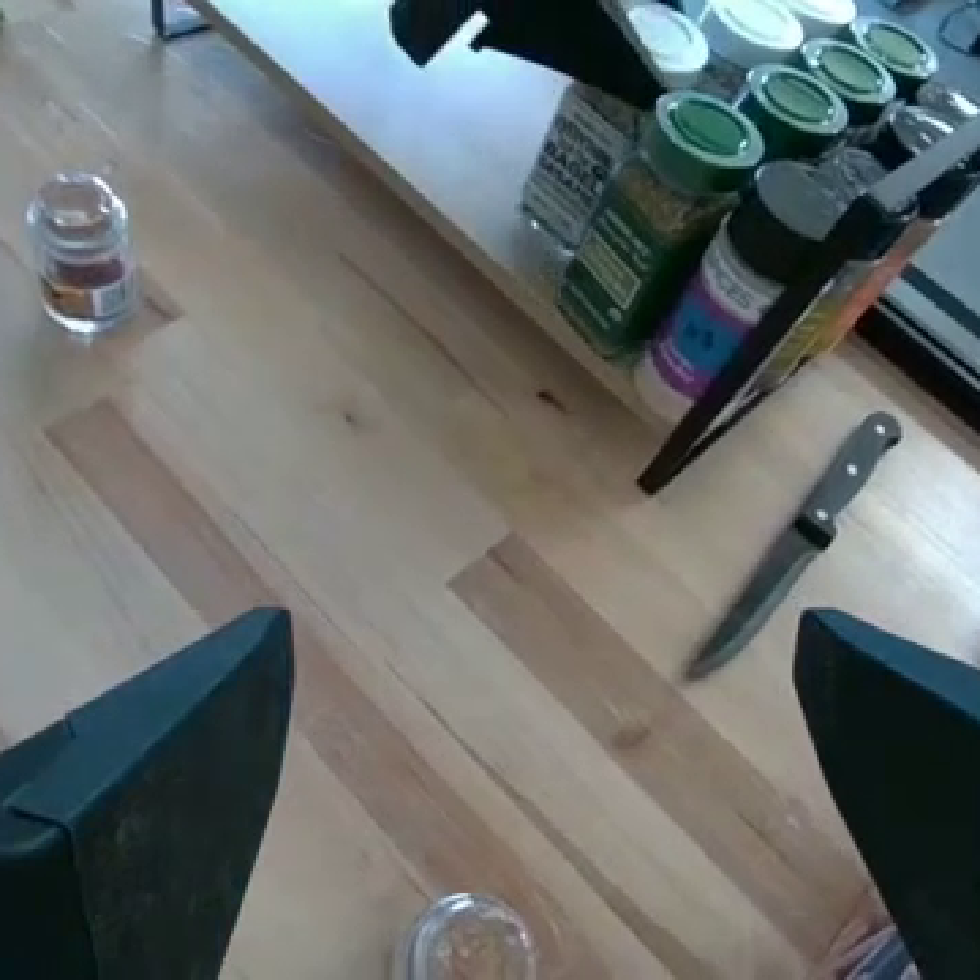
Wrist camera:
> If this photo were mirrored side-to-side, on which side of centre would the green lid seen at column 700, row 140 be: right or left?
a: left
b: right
a
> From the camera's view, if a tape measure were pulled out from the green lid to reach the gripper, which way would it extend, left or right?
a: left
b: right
a
